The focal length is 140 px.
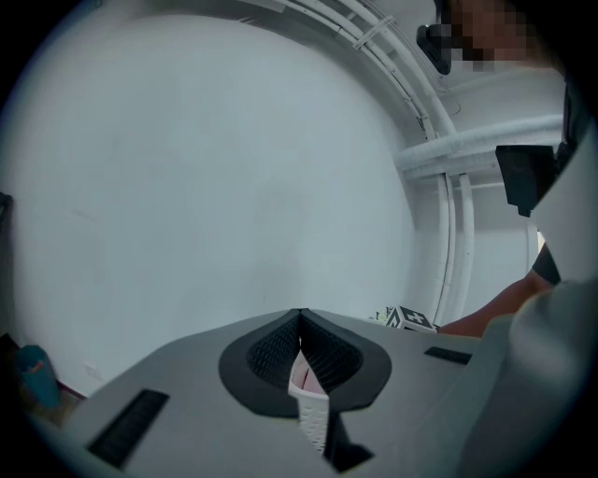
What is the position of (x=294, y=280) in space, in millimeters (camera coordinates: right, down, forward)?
(-16, 161, 548)

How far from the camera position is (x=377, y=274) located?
0.828 metres

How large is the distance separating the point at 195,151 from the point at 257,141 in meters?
0.225

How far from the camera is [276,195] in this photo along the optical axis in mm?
506

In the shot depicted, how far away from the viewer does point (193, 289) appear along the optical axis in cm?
38.0

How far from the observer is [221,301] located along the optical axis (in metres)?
0.421

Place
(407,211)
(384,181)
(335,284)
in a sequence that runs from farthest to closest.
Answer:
(407,211) > (384,181) > (335,284)

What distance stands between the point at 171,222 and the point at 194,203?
0.307 feet

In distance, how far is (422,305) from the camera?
3.373ft

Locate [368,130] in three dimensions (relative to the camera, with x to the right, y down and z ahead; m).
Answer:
(0.499, -0.790, 0.806)

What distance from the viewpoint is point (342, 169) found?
666mm

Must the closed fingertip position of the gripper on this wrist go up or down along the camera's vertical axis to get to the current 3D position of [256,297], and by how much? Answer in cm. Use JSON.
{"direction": "down", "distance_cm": 15.3}

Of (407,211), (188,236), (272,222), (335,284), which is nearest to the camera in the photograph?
(188,236)

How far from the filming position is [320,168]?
1.975 feet

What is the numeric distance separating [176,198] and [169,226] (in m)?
0.089

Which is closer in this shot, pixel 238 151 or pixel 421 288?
pixel 238 151

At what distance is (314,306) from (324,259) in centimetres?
21.8

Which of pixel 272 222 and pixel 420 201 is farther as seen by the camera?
pixel 420 201

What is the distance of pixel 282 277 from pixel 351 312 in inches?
19.05

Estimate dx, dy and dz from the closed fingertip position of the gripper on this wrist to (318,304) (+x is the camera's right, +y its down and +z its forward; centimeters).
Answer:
(7.9, 24.0, 49.5)

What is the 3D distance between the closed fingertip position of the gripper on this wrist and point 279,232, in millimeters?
422

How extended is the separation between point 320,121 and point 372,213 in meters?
0.587

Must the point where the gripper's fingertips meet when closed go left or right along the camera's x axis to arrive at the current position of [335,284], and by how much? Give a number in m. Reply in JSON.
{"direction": "right", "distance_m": 0.169}

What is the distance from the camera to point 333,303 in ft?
2.130

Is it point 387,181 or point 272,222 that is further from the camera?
point 387,181

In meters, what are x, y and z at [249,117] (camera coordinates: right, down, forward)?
(-0.194, -0.489, 0.442)

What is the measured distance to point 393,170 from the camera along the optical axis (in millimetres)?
953
